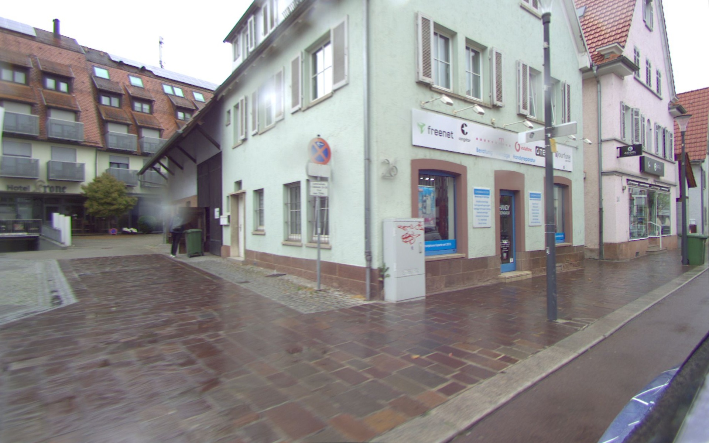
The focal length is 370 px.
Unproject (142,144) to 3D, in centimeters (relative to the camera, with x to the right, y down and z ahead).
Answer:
(-1739, -585, 3079)

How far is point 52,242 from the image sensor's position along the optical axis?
22.7 meters

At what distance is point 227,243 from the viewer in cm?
1361

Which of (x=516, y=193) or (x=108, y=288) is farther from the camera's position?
(x=516, y=193)

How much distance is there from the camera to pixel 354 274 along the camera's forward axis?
7293 millimetres

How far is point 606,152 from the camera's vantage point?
14.3 m

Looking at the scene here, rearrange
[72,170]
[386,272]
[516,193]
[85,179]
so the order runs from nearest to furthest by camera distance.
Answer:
[386,272] < [516,193] < [72,170] < [85,179]

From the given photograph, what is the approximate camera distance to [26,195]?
26.5m

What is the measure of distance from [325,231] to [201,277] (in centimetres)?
355

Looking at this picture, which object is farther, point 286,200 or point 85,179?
point 85,179

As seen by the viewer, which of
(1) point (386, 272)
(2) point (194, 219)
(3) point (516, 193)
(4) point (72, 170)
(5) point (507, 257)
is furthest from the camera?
(4) point (72, 170)

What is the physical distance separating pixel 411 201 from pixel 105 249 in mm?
19128

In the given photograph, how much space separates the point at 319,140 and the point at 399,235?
267 cm

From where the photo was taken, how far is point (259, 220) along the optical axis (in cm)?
1153

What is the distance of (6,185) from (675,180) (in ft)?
134

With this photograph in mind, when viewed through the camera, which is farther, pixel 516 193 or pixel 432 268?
pixel 516 193

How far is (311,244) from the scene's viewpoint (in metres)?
8.52

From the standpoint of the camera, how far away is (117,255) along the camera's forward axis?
16119 mm

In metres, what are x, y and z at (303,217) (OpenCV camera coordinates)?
(-1.13, 0.01, 8.92)

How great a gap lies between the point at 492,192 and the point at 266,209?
6127 mm

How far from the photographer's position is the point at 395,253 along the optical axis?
646cm

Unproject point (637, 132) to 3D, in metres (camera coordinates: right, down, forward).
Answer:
(12.15, -3.45, 15.45)

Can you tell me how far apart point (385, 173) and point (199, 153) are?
12.7m
